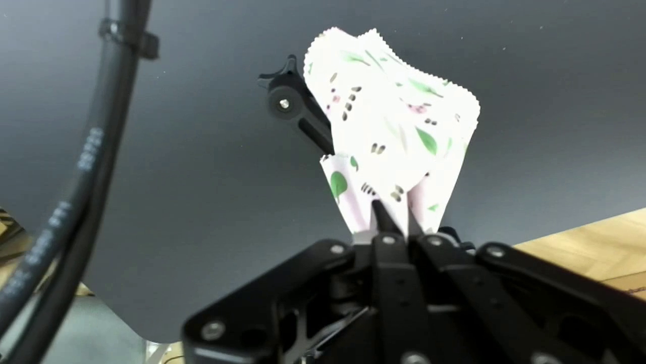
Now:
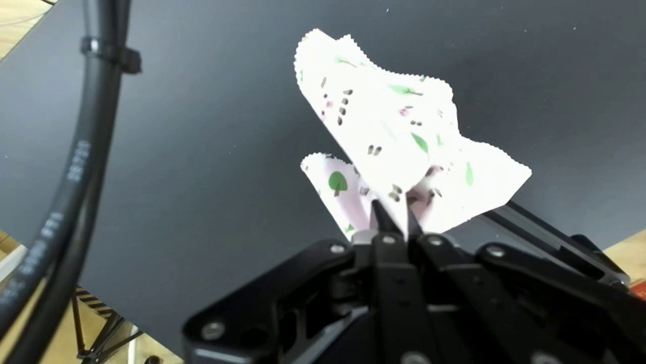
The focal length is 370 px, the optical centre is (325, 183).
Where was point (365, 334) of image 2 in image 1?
on the gripper
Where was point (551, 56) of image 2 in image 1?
[480, 67]
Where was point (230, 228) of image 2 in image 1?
[146, 154]
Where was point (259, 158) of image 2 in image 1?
[188, 91]
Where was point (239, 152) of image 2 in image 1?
[168, 80]
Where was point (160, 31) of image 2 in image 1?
out of view
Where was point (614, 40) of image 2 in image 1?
[535, 68]
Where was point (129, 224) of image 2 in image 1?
[36, 125]
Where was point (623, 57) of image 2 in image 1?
[539, 85]
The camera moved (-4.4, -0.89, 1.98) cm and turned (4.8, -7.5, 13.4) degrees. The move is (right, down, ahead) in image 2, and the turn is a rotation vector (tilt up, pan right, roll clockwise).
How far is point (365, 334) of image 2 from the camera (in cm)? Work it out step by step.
In image 1: it moves with the camera, so can't triangulate
Estimated depth ≈ 8.7 cm
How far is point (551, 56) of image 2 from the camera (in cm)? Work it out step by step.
In image 1: (480, 67)
Lens distortion: small
With the camera's turn undone = (480, 67) rotated by (-4.8, 7.5, -13.4) degrees = (505, 55)
Parallax in x = 505 - 551 = -46 px
Pixels from centre = 505 - 325 = 180 px
Depth = (focal length * move right - pixels from centre * move ahead) / parallax = (370 * (-4.4) - 180 * 1.98) / (-46) = (-1628 - 356.4) / (-46) = -1984.4 / (-46) = 43.1 cm
